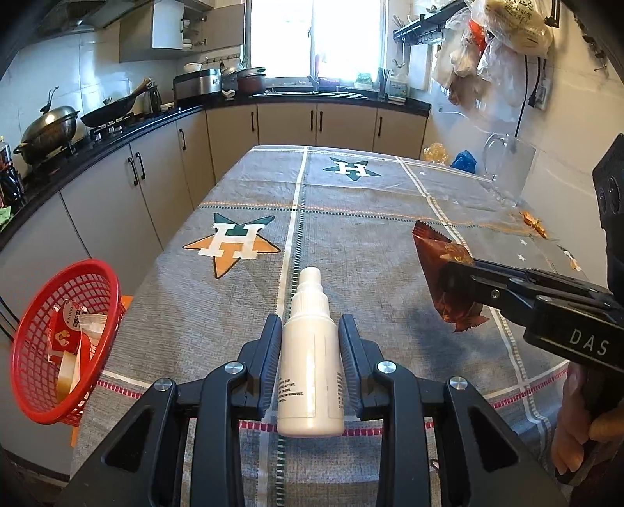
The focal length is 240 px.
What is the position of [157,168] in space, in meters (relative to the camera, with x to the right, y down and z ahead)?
(-0.725, -0.431, 0.910)

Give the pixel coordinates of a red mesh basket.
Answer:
(29,351)

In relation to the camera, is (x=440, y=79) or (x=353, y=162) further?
(x=440, y=79)

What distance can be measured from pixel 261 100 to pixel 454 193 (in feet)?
4.371

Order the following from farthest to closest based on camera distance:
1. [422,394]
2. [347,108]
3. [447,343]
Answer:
[347,108]
[447,343]
[422,394]

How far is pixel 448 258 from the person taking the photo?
0.419 feet

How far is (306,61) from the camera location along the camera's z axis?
57.50 inches

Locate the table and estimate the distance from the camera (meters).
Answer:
(371,218), 0.289 meters

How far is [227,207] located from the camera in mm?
292

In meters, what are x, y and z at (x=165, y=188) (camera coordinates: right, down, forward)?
(-0.728, -0.355, 1.011)

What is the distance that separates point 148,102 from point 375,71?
1748mm

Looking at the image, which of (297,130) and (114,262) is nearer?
(114,262)

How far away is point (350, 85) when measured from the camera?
155.6 cm

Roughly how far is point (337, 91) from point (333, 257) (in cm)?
181.2

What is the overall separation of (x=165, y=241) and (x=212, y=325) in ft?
3.737

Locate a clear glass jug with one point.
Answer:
[507,171]

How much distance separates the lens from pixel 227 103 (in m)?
1.227

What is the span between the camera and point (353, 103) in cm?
121.1

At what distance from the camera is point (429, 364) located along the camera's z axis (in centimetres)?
14.8

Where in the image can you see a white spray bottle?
[309,370]

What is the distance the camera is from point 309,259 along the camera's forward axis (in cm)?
22.6
